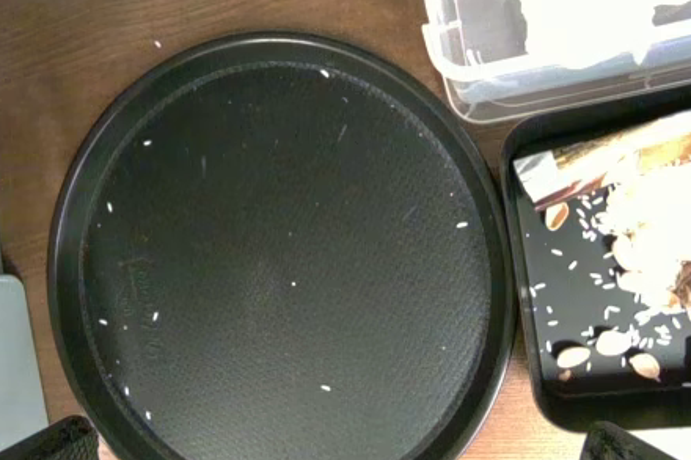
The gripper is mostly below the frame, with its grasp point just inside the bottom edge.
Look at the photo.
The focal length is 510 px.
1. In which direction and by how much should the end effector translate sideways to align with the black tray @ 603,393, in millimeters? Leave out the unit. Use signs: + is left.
-168
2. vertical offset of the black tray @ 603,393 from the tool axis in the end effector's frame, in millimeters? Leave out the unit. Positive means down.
139
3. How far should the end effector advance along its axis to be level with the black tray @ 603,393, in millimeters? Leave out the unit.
187
